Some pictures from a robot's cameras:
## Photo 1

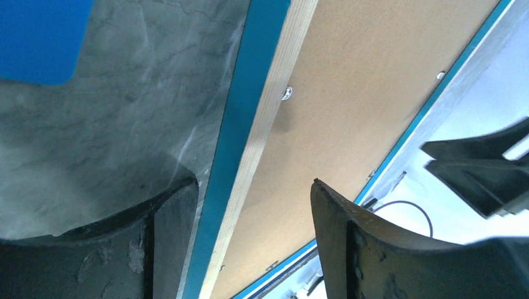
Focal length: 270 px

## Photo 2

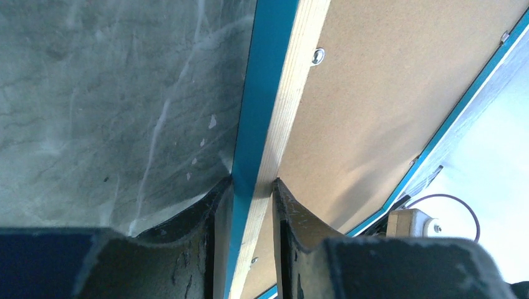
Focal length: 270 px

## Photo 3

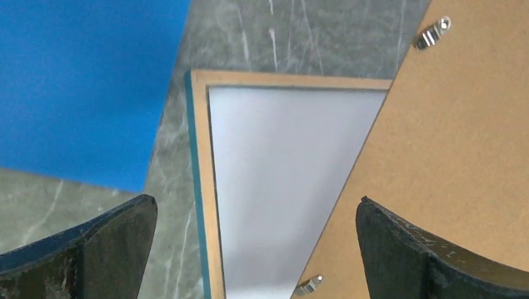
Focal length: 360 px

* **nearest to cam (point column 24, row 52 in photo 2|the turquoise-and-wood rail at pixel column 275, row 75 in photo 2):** point column 24, row 52 in photo 2
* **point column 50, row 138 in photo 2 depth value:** 8.0 cm
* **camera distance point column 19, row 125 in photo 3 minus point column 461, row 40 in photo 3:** 9.7 cm
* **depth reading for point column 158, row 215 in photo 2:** 13.3 cm
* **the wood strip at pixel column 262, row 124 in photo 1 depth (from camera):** 13.4 cm
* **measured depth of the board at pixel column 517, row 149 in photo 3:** 21.9 cm
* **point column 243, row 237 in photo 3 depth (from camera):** 40.3 cm
